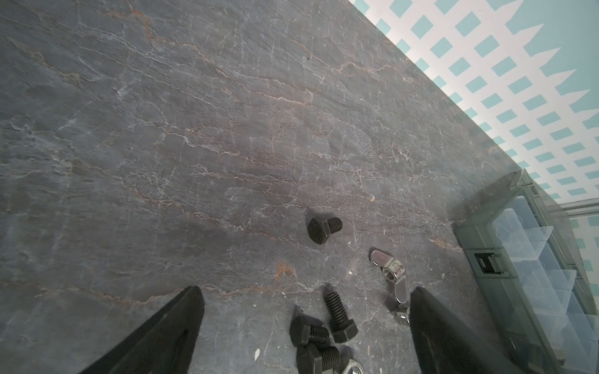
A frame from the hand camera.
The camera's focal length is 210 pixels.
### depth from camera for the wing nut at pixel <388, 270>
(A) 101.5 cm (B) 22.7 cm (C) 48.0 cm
B

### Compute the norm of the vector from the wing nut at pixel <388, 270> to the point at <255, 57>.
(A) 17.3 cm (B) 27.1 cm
B

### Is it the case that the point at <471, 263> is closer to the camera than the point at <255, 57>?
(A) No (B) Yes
A

